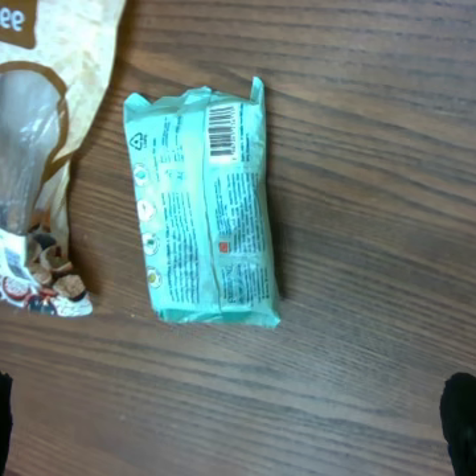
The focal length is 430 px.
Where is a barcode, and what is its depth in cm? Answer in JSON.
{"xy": [221, 114], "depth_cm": 20.9}
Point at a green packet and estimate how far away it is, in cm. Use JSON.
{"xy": [195, 132], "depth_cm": 21.3}
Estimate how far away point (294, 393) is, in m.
0.260
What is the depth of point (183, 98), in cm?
22.7
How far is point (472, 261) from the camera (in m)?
0.212
